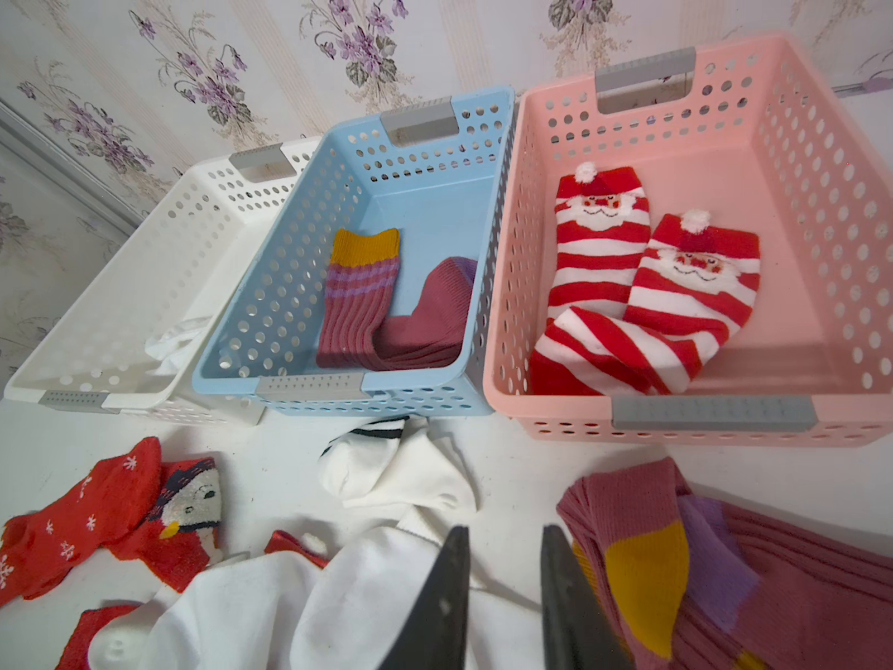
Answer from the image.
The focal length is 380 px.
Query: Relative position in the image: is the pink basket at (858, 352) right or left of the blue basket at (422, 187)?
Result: right
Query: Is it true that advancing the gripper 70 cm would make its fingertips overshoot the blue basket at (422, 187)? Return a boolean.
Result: true
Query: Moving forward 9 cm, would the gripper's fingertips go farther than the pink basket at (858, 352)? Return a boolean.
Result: false
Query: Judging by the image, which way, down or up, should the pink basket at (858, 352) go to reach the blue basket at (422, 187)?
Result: up
